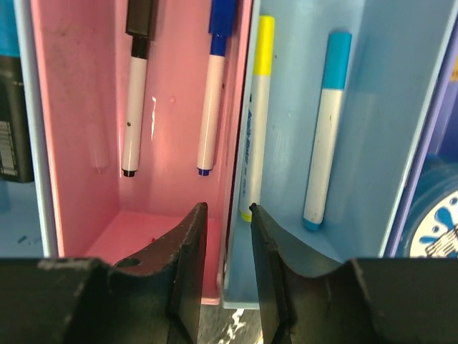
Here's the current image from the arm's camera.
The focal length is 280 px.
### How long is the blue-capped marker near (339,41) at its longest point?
Best guess, 12.5 cm.

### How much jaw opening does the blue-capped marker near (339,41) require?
I'd say 1.3 cm.

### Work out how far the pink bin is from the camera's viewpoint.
Maybe 17.1 cm.

